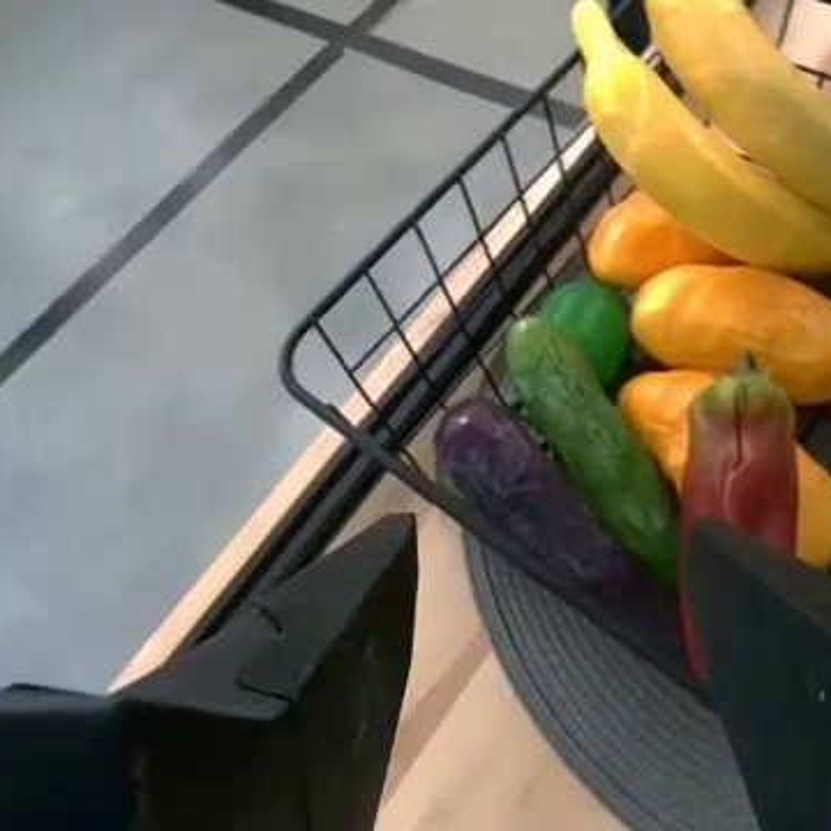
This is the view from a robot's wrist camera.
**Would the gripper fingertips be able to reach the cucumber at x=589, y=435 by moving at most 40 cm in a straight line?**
Yes.

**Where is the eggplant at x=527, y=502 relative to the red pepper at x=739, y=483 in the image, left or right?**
Left.

